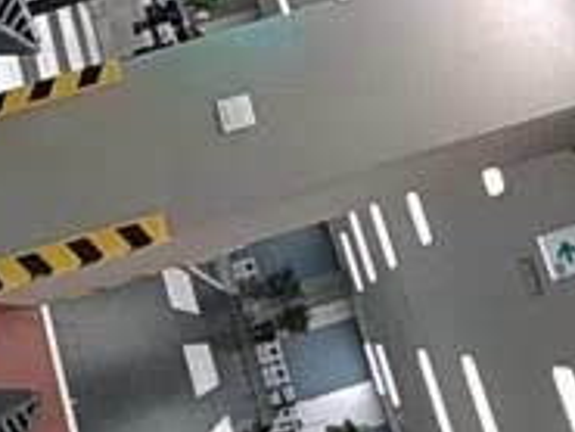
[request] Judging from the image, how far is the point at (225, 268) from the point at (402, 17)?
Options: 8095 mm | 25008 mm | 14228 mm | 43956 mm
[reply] 8095 mm
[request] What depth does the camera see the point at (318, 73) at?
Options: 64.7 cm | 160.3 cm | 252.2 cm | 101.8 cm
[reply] 252.2 cm
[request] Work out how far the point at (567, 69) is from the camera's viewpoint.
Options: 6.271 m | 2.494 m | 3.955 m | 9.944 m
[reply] 2.494 m
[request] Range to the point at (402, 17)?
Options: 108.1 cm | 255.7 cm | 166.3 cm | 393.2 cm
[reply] 255.7 cm
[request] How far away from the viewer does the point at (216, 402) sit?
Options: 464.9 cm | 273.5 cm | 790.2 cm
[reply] 790.2 cm
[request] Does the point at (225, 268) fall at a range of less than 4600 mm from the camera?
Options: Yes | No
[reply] No
